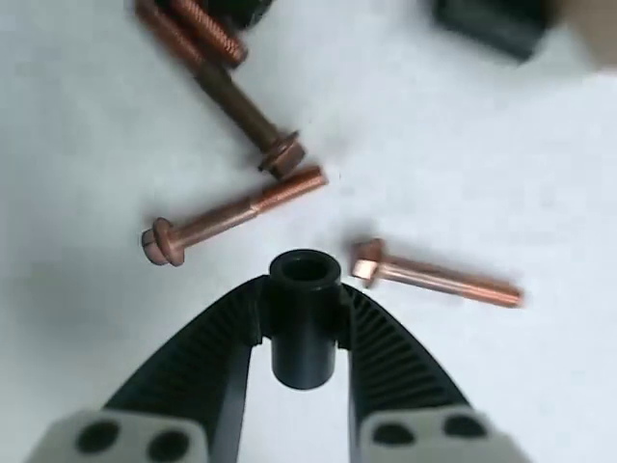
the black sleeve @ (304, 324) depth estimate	12.2 centimetres
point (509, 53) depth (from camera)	13.4 centimetres
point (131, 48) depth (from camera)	14.6 centimetres
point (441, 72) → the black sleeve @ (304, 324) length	9.4 centimetres
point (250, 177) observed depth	16.3 centimetres
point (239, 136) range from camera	15.7 centimetres
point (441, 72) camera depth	14.6 centimetres
